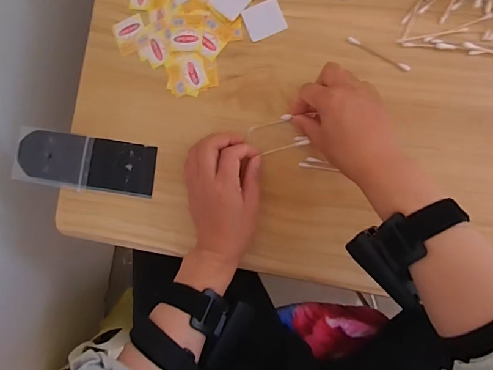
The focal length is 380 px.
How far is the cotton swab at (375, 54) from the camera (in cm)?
40.3
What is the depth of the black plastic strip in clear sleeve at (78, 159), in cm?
44.5
